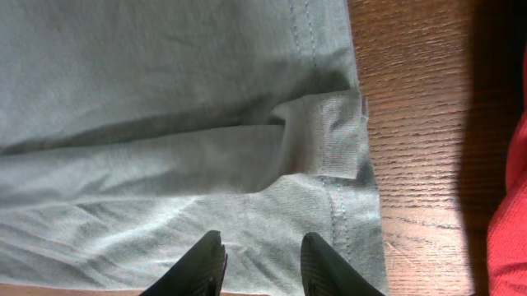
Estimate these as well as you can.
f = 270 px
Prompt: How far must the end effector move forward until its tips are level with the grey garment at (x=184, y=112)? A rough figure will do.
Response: 2in

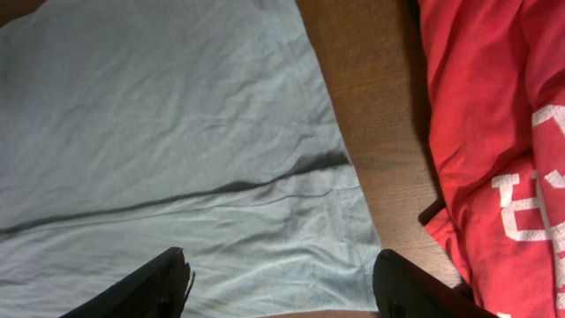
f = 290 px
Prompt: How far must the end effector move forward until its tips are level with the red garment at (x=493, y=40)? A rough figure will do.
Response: 5in

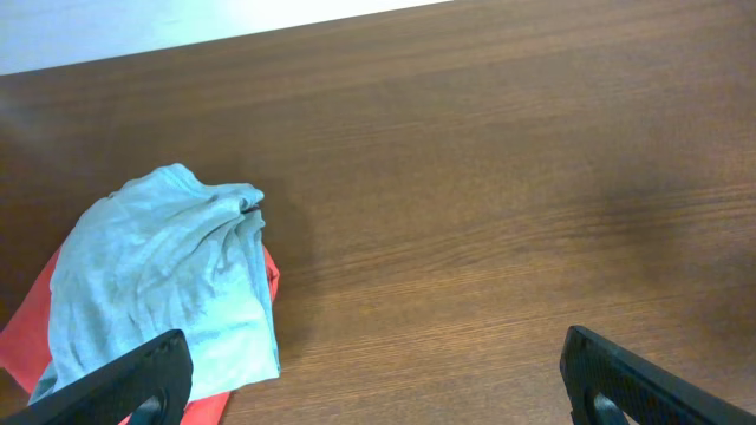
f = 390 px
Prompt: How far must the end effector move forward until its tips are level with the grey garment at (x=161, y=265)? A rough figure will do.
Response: 7in

